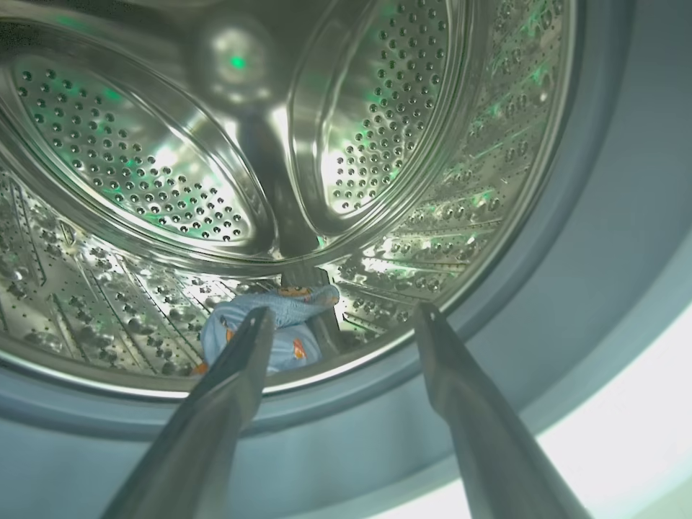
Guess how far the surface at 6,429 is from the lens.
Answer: 16.2cm.
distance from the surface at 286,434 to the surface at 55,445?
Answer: 10.9cm.
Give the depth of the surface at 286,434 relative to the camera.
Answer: 18.6cm.
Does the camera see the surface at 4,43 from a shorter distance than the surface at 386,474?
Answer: No.
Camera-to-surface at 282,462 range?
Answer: 17.4cm.
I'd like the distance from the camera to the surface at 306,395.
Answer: 19.8cm.
